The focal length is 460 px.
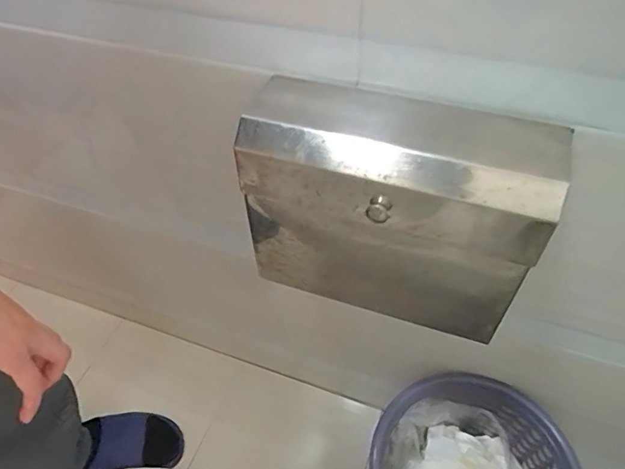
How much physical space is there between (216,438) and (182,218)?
46.5 centimetres

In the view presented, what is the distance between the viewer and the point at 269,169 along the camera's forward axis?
0.369 meters

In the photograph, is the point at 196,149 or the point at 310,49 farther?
the point at 196,149

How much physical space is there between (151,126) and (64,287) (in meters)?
0.578

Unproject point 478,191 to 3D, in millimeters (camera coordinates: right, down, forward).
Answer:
(114, -30, 319)

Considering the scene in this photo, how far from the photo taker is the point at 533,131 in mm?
337

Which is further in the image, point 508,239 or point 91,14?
point 91,14

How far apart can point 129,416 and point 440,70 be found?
80.0cm

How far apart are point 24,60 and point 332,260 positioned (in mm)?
413

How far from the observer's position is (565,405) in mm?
614

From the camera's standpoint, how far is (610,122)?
1.152 ft

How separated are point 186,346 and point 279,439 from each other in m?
0.267

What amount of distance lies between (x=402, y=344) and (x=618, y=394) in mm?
266

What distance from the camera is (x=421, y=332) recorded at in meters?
0.630

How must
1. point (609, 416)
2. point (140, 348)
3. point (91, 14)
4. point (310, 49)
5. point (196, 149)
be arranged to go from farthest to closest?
1. point (140, 348)
2. point (609, 416)
3. point (196, 149)
4. point (91, 14)
5. point (310, 49)

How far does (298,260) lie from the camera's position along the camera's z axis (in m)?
0.446

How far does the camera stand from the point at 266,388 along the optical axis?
2.994 feet

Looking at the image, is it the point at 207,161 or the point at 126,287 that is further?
the point at 126,287

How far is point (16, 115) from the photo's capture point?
588mm

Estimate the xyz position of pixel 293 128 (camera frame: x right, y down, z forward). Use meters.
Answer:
(-0.015, -0.082, 0.355)

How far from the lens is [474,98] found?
1.150 ft

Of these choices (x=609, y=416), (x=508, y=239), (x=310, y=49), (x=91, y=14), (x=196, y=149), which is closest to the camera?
(x=508, y=239)

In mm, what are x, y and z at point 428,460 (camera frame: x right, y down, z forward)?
(163, 318, 650)
